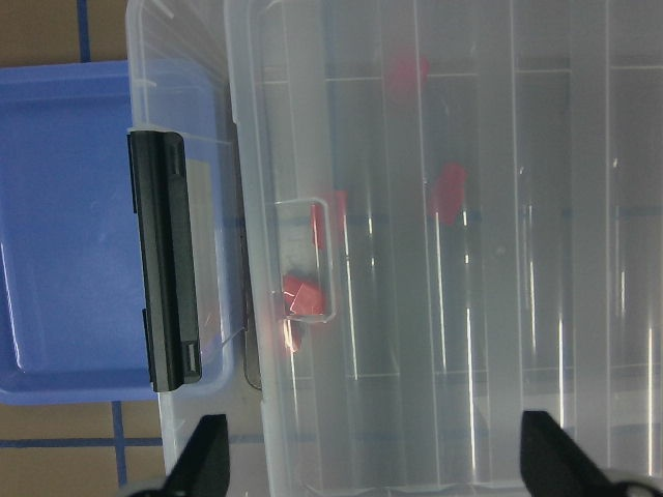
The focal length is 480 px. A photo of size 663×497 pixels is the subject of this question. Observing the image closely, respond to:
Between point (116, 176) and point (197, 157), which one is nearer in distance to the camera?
point (197, 157)

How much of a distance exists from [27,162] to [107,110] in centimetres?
9.7

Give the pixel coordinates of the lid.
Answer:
(305, 296)

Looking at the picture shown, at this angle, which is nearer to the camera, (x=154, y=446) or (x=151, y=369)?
(x=151, y=369)

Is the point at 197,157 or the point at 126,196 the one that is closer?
the point at 197,157

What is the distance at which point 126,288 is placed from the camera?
1.616 ft

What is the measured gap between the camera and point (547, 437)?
0.127 meters

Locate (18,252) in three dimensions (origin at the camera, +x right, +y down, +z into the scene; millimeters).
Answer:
(-322, 2, 489)

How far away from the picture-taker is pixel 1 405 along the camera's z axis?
0.514 meters

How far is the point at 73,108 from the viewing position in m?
0.470

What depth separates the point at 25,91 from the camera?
456mm

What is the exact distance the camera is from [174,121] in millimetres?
348

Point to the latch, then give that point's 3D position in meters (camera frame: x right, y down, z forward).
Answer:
(161, 259), at (-0.115, 0.006, 0.319)

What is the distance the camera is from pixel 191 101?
383 mm

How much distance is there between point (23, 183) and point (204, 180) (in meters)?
0.221

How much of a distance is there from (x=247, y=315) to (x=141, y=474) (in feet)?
0.714

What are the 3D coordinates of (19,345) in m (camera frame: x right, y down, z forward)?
(-0.330, 0.100, 0.502)

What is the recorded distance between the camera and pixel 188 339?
334 millimetres

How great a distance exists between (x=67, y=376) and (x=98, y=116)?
26.9 cm
